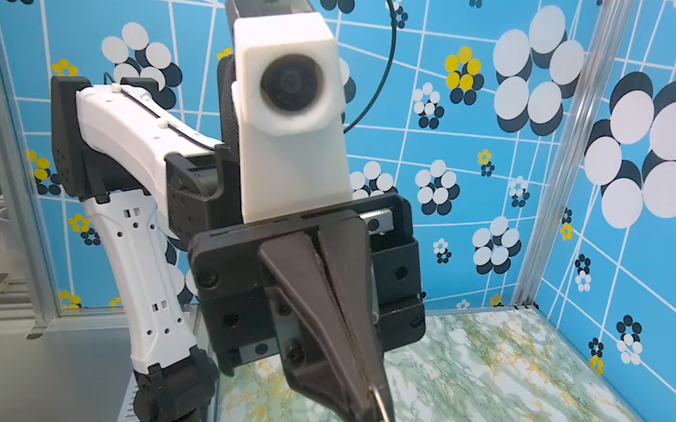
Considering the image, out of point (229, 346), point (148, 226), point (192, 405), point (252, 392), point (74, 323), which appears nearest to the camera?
point (229, 346)

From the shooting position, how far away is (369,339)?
0.108 meters

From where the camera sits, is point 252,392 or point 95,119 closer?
point 95,119

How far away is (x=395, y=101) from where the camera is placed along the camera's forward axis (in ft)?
2.530

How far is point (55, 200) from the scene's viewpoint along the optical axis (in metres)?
0.703

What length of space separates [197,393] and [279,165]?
44.3 cm

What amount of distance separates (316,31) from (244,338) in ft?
0.365

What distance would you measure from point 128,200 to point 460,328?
1.912 feet

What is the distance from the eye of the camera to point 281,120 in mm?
146

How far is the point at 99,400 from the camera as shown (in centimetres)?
58.1

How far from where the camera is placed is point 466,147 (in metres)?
0.821

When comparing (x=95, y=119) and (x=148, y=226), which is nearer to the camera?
(x=95, y=119)

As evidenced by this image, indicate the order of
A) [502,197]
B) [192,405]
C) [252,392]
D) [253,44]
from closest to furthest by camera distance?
1. [253,44]
2. [192,405]
3. [252,392]
4. [502,197]

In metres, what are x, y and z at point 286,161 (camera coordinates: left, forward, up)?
(0.016, 0.148, 0.016)

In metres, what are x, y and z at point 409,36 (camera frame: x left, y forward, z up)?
(-0.130, 0.733, 0.282)

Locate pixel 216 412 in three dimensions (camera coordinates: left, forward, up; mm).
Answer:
(164, 573, -263)

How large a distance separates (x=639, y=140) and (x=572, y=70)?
0.185 m

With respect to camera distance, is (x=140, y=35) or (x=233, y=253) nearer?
(x=233, y=253)

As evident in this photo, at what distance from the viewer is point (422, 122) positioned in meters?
0.791

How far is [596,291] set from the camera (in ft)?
2.517

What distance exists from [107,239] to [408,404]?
0.446 meters

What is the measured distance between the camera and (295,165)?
149 millimetres

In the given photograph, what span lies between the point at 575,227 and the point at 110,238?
820 millimetres
